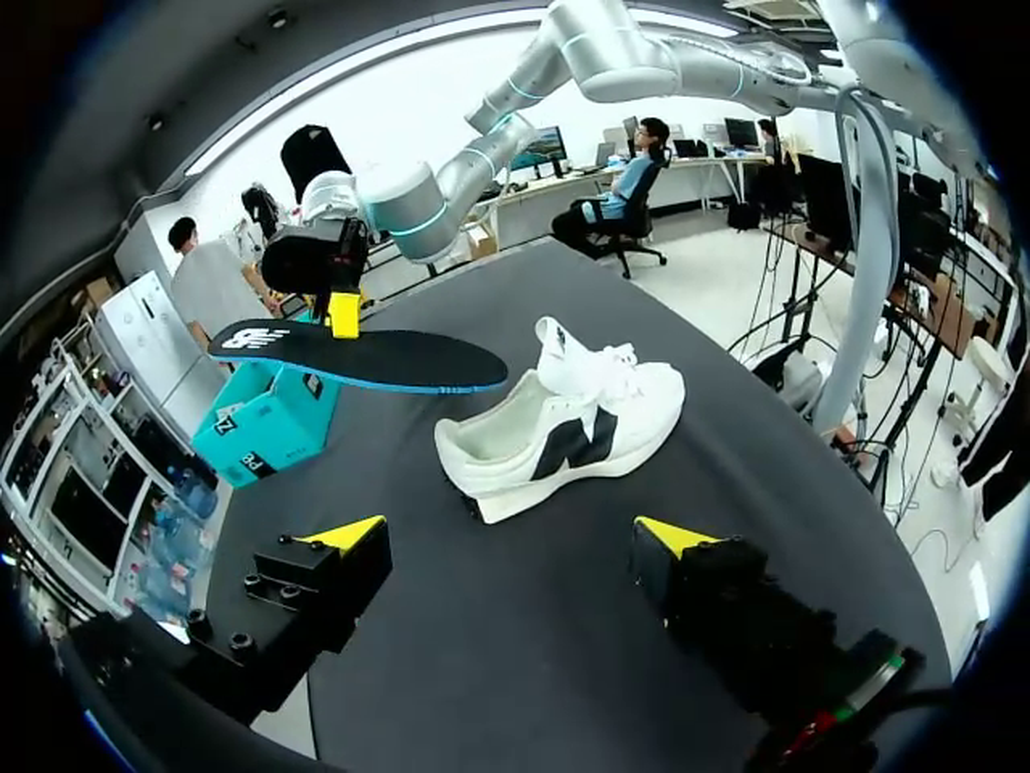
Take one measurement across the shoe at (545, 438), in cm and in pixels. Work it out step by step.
True size ≈ 24.4 cm
Opposite edges: (474, 510), (631, 352)
Apparent size = √((631 - 474)² + (510 - 352)²) = 223 px
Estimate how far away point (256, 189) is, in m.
1.67
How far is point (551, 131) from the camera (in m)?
2.46
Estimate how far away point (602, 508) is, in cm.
33.2
